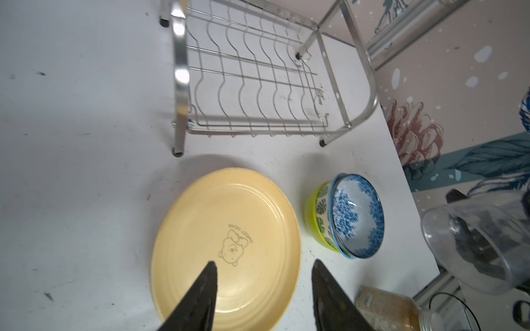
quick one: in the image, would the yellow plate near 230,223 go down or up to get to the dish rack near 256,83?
up
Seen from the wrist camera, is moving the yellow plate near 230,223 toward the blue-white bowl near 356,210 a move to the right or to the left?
right
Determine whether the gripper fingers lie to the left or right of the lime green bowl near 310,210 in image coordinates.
left
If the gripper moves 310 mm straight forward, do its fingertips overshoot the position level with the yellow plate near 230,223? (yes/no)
yes
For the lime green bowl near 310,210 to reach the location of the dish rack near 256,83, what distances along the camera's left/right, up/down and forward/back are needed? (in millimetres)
91 mm to the left; 229 mm up; 83 mm forward
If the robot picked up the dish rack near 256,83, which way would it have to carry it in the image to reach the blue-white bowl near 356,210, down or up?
down
